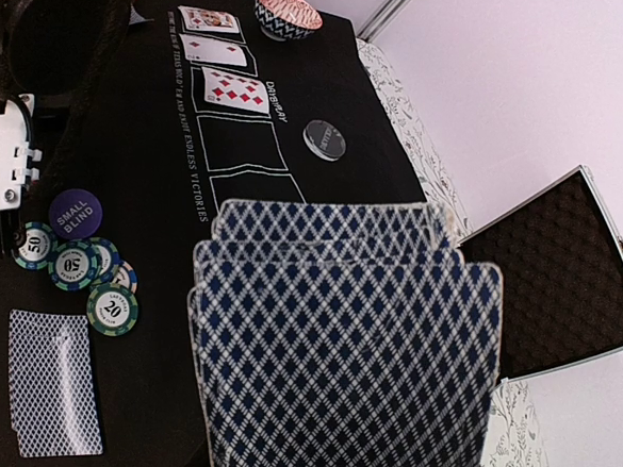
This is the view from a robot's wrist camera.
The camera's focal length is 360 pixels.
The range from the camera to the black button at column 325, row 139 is 455 mm.
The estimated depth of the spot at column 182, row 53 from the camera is 389 mm.
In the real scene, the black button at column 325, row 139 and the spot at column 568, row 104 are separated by 373 mm, point to point.
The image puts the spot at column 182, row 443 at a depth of 222 mm.
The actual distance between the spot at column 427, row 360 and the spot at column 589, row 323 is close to 393 mm.
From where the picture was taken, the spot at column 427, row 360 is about 61 mm away.
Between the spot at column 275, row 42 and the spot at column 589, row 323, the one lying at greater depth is the spot at column 275, row 42.
